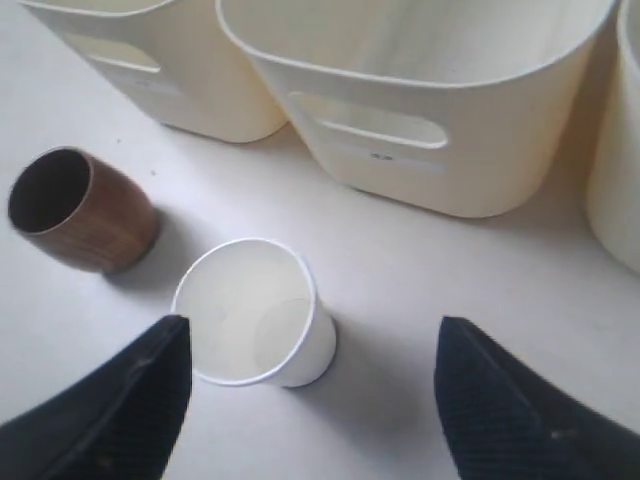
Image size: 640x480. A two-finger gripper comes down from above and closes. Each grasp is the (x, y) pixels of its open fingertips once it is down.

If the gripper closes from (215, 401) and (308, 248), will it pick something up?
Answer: Yes

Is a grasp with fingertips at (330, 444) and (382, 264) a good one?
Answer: No

